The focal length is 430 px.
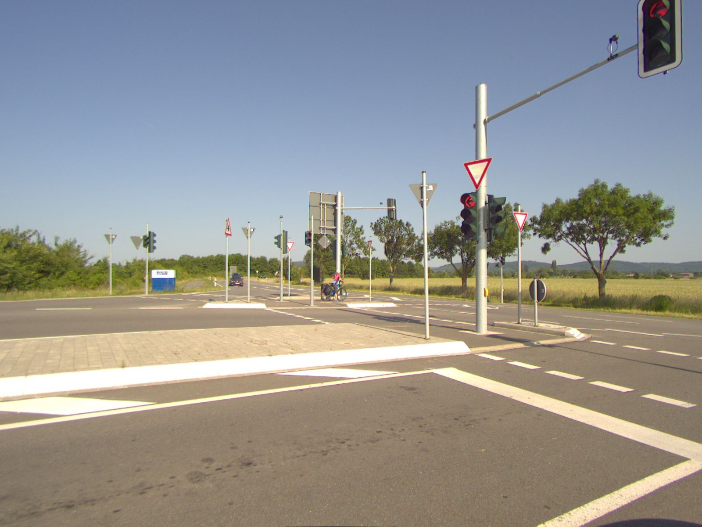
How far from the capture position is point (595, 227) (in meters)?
33.8

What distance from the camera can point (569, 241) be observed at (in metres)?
35.2

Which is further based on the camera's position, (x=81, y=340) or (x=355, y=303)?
(x=355, y=303)

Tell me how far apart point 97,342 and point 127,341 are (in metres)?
0.46

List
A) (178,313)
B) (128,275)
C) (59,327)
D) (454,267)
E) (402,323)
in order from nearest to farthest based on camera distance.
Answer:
(59,327), (402,323), (178,313), (128,275), (454,267)

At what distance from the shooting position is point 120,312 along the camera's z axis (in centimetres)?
1250

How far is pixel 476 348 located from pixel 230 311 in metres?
8.77

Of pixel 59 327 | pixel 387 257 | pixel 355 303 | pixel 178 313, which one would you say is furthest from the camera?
pixel 387 257

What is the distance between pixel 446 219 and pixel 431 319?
37.0 meters

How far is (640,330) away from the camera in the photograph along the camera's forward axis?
40.1 feet

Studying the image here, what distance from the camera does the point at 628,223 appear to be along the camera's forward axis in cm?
3171

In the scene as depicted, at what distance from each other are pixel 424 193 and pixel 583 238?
34.5 meters

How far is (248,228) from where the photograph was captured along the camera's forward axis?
709 inches

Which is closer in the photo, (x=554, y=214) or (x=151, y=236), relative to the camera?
(x=151, y=236)

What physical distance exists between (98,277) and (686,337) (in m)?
39.1

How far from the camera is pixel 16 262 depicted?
31.5 meters

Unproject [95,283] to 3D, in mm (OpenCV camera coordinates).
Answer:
(-21068, 1619, 34807)

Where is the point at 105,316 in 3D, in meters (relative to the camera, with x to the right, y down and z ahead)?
(-6.49, 1.35, 11.16)

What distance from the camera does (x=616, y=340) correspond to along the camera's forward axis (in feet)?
32.4

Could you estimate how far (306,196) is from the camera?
80.8ft

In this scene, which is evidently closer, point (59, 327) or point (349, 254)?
point (59, 327)

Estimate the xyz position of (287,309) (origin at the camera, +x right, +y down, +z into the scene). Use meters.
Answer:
(-2.33, 1.61, 15.66)

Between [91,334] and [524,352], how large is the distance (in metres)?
7.83
